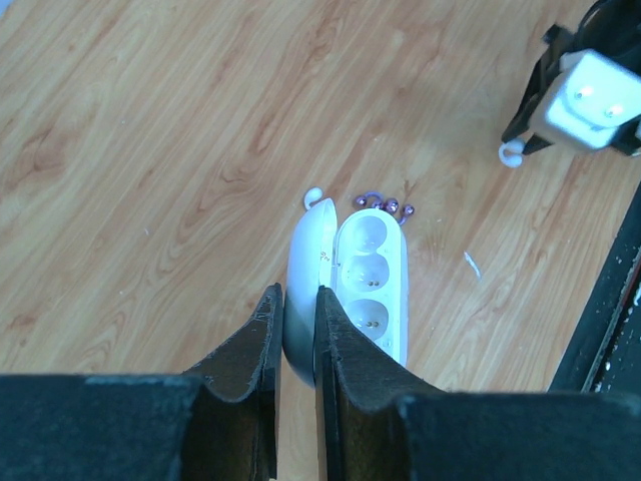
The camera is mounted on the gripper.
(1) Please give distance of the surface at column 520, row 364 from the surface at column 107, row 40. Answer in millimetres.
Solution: The distance is about 551 millimetres.
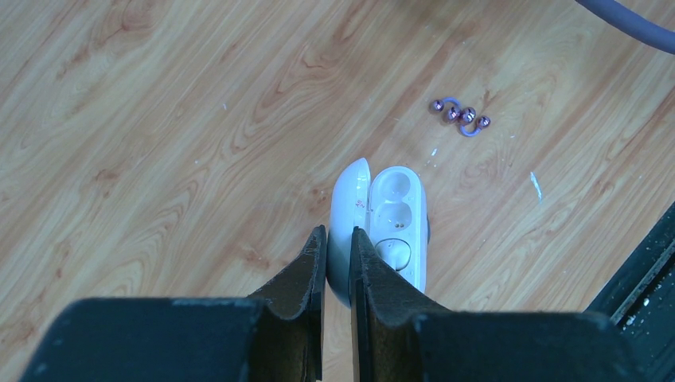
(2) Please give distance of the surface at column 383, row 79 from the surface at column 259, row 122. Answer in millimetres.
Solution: The distance is about 134 millimetres.
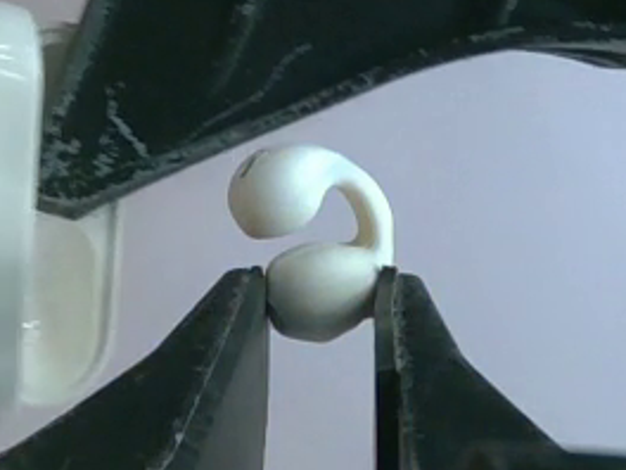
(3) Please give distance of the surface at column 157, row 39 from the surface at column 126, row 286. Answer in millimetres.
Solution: The distance is about 524 millimetres.
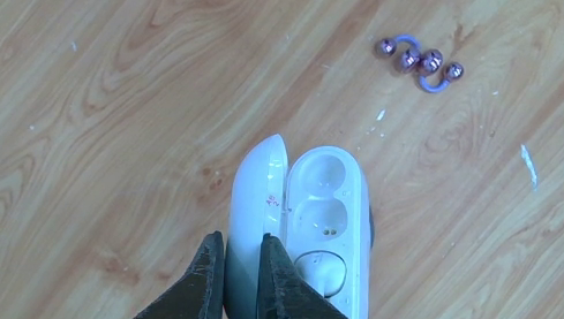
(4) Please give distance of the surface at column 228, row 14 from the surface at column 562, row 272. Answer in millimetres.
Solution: The distance is about 288 millimetres.
